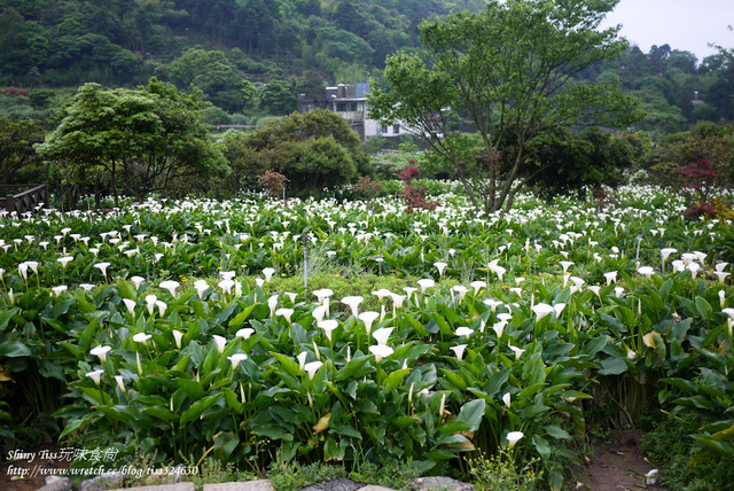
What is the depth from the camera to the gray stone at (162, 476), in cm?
229.9
